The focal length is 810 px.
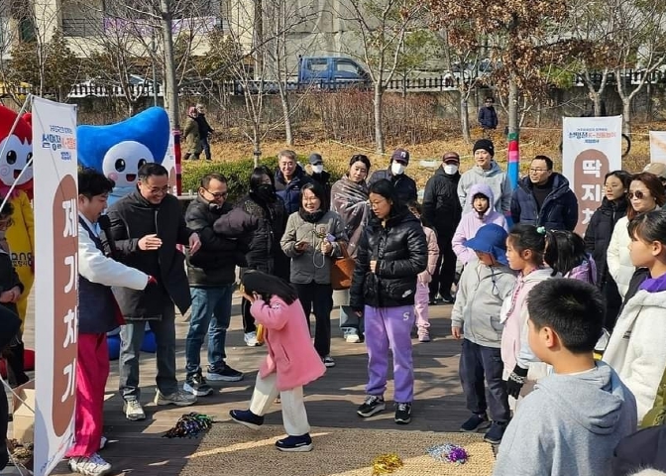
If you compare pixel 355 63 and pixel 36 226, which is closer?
pixel 36 226

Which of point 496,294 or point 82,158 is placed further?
point 82,158

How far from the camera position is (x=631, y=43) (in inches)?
824

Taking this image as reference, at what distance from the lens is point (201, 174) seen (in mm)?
14656

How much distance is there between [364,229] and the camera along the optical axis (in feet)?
19.7

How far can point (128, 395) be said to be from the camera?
5.73m

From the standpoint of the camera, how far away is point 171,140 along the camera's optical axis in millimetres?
8531

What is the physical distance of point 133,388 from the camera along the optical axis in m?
5.74

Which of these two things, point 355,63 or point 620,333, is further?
point 355,63

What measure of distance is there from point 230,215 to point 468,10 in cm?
932

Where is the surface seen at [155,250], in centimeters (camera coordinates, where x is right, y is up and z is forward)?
(-124, -9, 564)

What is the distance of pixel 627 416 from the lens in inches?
107

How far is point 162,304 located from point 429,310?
4.12 metres

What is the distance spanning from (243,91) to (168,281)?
17544 millimetres

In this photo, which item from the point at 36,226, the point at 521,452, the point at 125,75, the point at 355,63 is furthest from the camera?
the point at 355,63

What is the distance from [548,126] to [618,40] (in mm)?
3127

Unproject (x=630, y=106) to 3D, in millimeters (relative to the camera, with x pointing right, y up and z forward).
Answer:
(8162, 3599, 22216)

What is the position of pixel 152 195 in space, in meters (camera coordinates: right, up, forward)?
(-1.26, 0.29, 5.64)

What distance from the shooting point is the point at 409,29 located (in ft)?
72.5

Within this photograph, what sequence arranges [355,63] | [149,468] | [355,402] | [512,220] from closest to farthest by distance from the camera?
[149,468]
[355,402]
[512,220]
[355,63]

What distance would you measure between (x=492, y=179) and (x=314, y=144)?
13397mm

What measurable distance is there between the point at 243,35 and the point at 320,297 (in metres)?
15.1

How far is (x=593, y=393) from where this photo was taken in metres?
2.65
